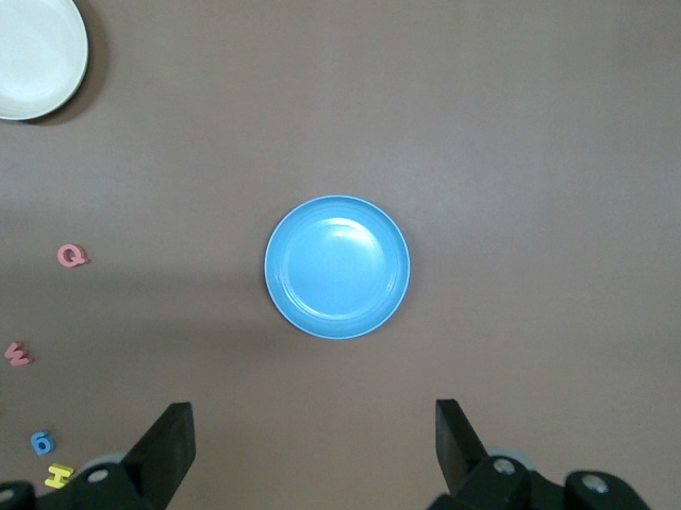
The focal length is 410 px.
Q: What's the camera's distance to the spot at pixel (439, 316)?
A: 58.9 centimetres
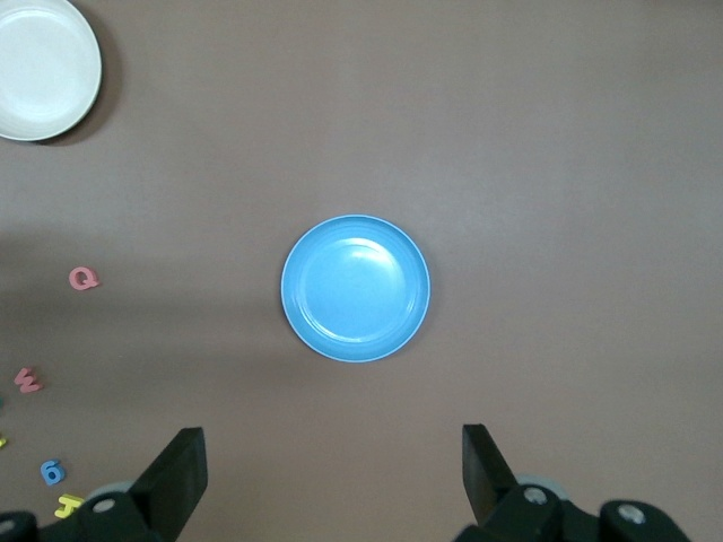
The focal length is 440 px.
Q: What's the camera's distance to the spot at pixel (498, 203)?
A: 59.8 centimetres
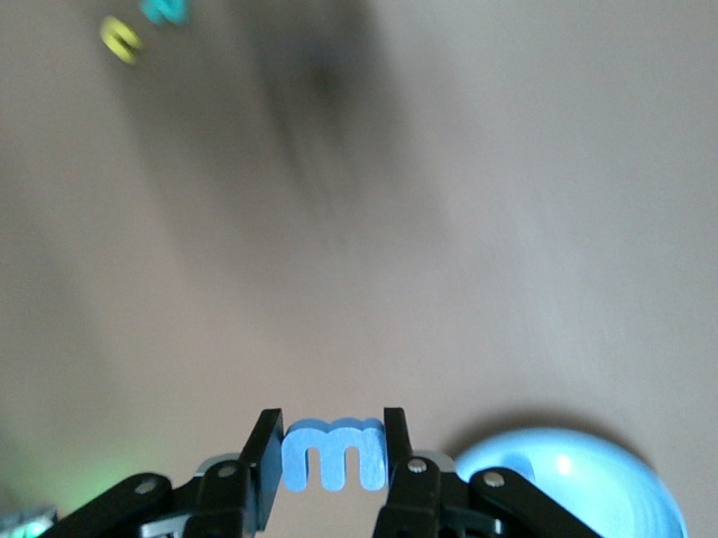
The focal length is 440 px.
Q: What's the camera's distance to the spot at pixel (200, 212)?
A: 38.6 centimetres
